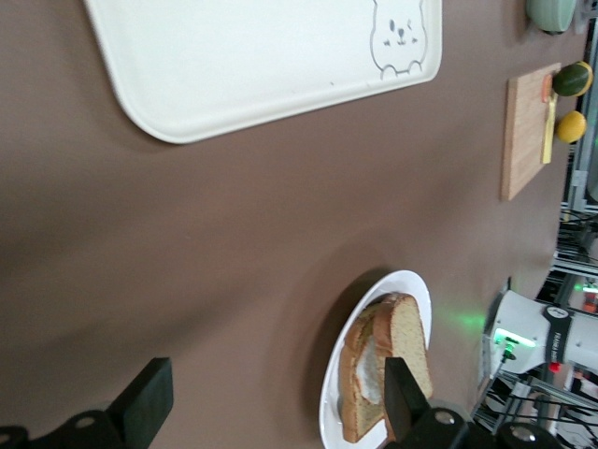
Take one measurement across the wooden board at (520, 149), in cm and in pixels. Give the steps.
Real size: about 24.5 cm
Endpoints: (513, 196), (534, 71)
Size in pixels = sqrt((534 - 513)^2 + (196 - 71)^2) = 127 px
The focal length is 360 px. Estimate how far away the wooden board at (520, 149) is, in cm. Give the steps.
Depth = focal length * real size / size in pixels = 360 * 24.5 / 127 = 69.4 cm
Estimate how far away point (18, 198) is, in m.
0.172
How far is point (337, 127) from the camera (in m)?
0.331
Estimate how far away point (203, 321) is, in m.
0.261
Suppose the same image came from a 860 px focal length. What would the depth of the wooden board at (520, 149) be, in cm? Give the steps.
Depth = focal length * real size / size in pixels = 860 * 24.5 / 127 = 165.9 cm
